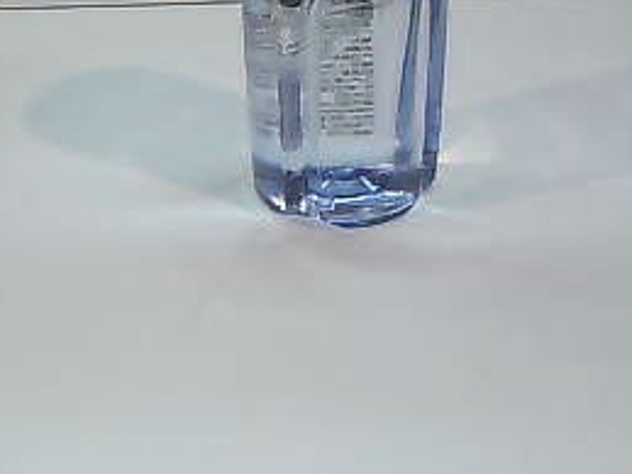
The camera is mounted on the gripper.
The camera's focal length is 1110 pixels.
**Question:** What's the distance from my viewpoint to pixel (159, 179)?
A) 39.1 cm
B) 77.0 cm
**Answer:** A

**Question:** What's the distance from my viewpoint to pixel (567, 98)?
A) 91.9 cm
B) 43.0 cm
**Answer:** B

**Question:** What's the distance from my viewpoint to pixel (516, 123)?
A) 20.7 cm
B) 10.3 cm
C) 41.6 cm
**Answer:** C

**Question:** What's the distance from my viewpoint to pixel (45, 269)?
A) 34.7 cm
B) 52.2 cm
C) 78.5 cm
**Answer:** A

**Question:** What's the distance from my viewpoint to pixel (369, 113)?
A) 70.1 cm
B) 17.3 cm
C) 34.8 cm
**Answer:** C

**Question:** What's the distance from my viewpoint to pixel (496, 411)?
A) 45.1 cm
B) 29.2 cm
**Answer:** B

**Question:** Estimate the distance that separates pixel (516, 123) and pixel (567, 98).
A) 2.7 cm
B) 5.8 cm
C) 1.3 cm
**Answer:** A

